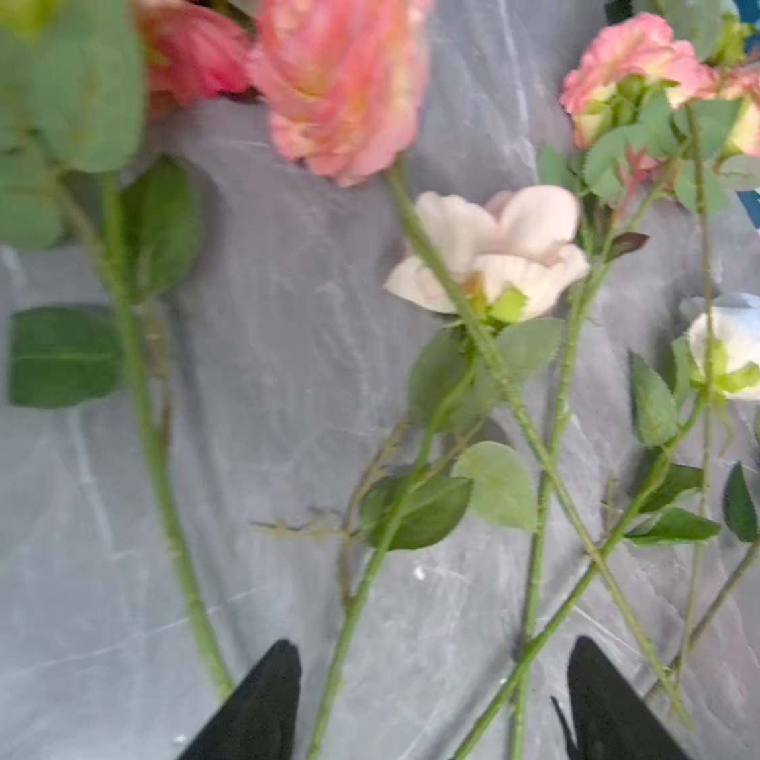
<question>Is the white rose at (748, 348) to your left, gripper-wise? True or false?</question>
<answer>False</answer>
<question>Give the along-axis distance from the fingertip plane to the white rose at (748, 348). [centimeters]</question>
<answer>19.8 cm</answer>
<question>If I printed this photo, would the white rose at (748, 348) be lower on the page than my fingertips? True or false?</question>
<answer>False</answer>
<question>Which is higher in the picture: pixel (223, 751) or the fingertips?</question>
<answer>The fingertips</answer>
